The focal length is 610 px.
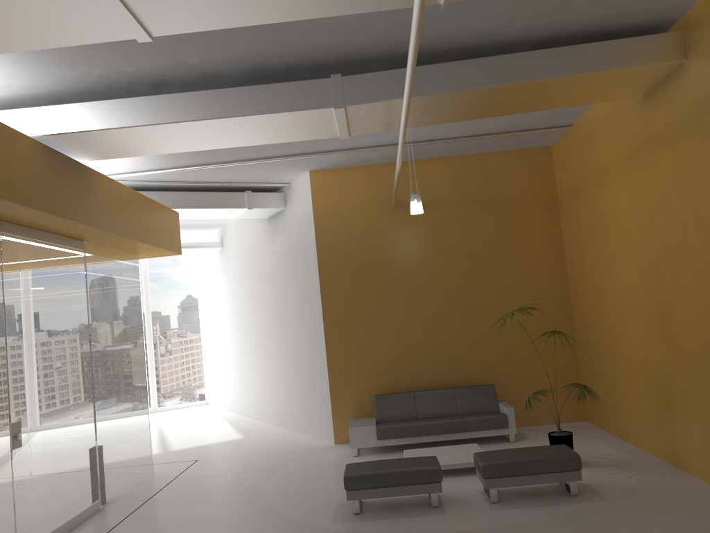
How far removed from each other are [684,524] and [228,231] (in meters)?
11.4

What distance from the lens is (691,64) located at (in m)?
5.70

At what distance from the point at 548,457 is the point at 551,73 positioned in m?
3.77

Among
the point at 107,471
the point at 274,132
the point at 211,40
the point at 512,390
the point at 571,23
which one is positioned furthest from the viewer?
the point at 512,390

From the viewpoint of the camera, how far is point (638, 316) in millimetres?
7413

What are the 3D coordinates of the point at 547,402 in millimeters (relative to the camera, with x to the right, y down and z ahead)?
(3082, 2182, 9848)

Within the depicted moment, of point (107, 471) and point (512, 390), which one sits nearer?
point (107, 471)

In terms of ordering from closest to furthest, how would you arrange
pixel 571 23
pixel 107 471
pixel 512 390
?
pixel 571 23
pixel 107 471
pixel 512 390

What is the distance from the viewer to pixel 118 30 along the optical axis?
4.21 m

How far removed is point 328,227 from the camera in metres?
10.2

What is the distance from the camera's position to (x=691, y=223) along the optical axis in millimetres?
5985

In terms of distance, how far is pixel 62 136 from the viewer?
6.03 m

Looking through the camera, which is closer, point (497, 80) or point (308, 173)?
point (497, 80)

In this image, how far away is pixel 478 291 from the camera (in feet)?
32.9

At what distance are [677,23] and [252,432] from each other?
376 inches

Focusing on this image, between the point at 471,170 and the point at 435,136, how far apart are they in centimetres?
148

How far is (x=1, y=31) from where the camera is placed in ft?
13.3

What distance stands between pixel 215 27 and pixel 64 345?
4.41m

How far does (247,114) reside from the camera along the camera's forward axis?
19.4ft

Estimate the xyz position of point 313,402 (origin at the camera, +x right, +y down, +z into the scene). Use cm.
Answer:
(-72, 235, 1062)

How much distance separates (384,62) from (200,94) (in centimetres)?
183

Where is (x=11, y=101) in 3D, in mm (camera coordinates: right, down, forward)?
(-3468, -1662, 6206)

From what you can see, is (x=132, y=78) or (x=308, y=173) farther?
(x=308, y=173)
